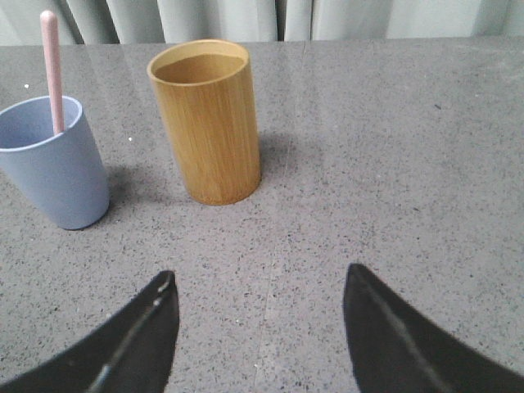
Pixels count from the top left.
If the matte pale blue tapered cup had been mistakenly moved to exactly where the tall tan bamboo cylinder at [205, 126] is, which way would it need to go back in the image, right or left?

left

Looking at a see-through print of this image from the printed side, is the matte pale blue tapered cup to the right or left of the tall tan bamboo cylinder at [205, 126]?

left

